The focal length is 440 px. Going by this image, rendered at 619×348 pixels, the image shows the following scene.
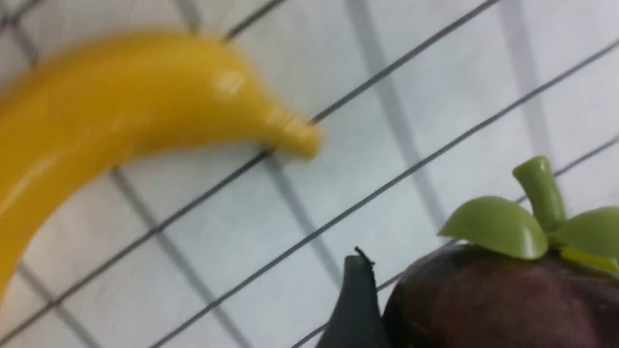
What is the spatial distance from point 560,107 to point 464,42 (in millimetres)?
53

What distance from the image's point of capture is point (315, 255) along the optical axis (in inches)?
7.54

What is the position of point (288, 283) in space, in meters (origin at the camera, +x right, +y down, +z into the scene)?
(-0.010, 0.046, 0.194)

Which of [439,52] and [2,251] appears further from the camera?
[439,52]

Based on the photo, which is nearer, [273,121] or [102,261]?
[273,121]

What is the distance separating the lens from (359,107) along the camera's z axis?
170 millimetres

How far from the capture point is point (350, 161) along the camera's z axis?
0.18 m

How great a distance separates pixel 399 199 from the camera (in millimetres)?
188

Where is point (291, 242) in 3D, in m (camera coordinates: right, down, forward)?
(-0.009, 0.027, 0.187)

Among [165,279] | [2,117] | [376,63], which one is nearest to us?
[2,117]

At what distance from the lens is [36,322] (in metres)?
0.18

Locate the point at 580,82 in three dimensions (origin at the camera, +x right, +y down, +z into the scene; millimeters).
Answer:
(110, -40, 179)

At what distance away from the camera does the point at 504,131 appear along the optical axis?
183 millimetres

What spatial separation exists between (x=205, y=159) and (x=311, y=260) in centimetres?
6.4

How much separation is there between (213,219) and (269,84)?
0.195 ft

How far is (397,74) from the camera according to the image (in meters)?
0.17

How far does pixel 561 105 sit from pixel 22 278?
23.0cm

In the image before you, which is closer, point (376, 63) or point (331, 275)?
point (376, 63)

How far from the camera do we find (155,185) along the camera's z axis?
0.559 feet

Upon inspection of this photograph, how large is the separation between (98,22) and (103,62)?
0.102 ft

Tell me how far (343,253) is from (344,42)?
89 mm

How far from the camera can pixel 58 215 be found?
16.9 cm

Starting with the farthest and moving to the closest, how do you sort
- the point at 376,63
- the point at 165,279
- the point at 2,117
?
the point at 165,279 → the point at 376,63 → the point at 2,117
